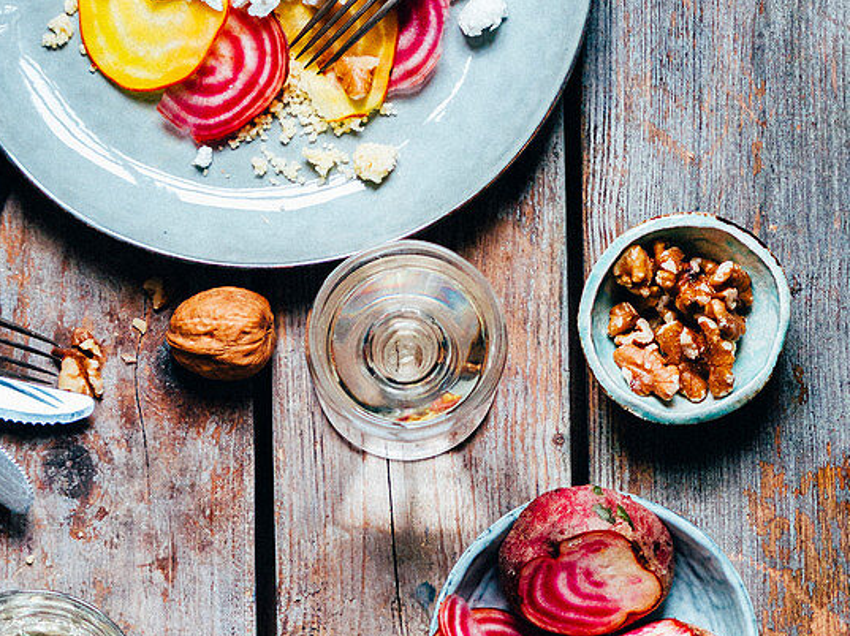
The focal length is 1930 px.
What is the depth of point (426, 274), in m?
0.739
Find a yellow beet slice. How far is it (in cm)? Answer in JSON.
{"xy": [133, 10], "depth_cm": 73.1}
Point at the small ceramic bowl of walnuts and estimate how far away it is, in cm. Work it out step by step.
Pixel: (683, 318)
Edge pixels: (614, 401), (752, 238)
Size in pixels = sqrt((752 - 614)^2 + (401 - 238)^2) = 214 px
Physical size: about 8.1 cm
Distance from the camera = focal length * physical size / size in pixels = 1930 * 8.1 / 214 = 73.1 cm
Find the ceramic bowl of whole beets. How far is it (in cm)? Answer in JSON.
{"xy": [684, 601], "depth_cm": 72.9}
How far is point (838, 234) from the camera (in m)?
0.759
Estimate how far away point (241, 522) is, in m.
0.757
